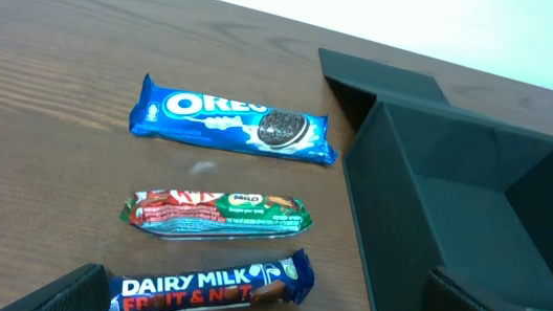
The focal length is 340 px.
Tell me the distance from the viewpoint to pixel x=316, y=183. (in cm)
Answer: It's about 32.2 cm away.
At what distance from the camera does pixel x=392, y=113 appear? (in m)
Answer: 0.303 m.
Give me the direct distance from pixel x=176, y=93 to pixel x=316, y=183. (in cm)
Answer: Somewhere around 15.2 cm.
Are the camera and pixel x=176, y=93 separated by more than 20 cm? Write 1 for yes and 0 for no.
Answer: 1
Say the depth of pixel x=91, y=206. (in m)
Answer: That's 0.241 m.
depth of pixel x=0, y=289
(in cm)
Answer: Pixel x=0, y=289 sits about 18.8 cm away.
